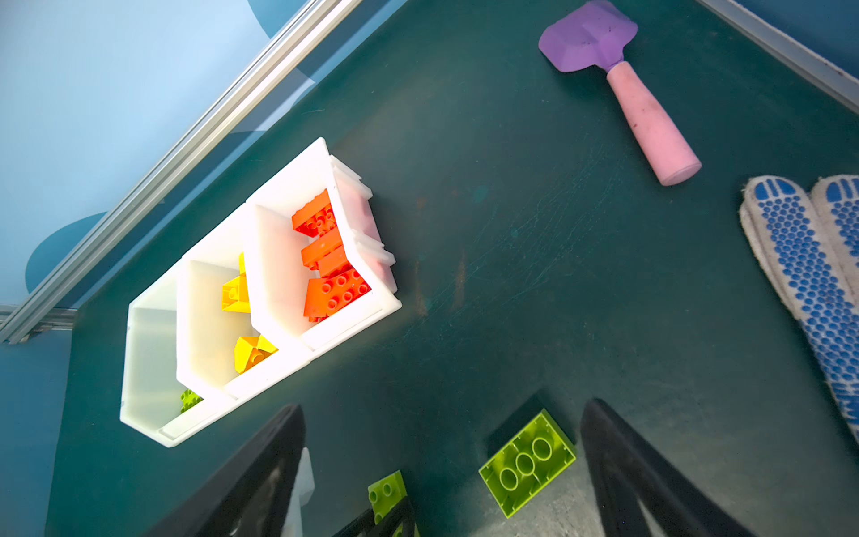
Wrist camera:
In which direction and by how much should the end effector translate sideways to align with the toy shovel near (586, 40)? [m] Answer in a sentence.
The arm's lateral step to align the jaws with the toy shovel near (586, 40) is 0.145 m to the right.
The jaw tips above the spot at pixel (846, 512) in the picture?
Yes.
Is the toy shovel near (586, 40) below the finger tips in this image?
No.
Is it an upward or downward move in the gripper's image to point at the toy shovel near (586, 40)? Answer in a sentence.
In the gripper's camera frame, the direction toward the toy shovel near (586, 40) is up.
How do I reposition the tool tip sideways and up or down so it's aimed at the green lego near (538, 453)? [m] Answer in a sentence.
Lining up the fingers on the green lego near (538, 453) means moving them 0.078 m to the right and 0.130 m down.
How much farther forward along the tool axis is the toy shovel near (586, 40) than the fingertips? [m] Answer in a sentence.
Along where the gripper points, the separation between its tips and the toy shovel near (586, 40) is 0.260 m.
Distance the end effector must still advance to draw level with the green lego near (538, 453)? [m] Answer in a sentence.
The along-axis distance from the fingertips to the green lego near (538, 453) works out to 0.066 m.
